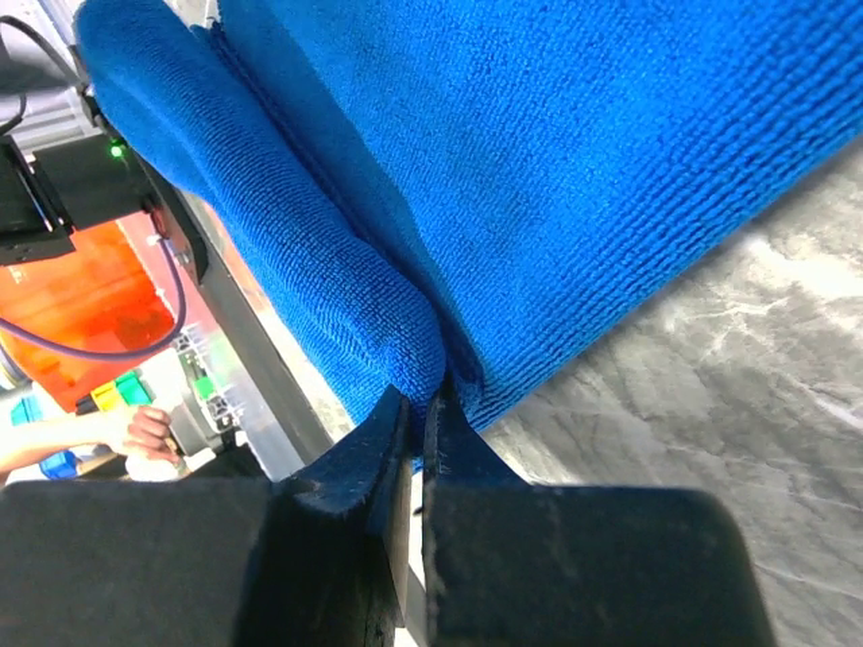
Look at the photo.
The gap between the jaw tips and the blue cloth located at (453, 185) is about 0.06 m.
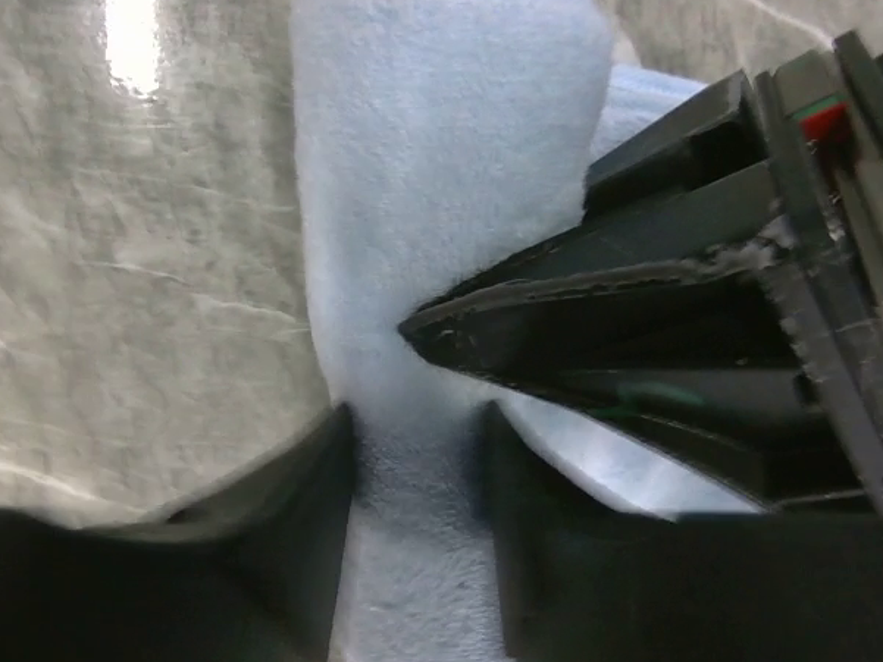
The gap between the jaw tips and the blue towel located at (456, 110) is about 0.07 m.
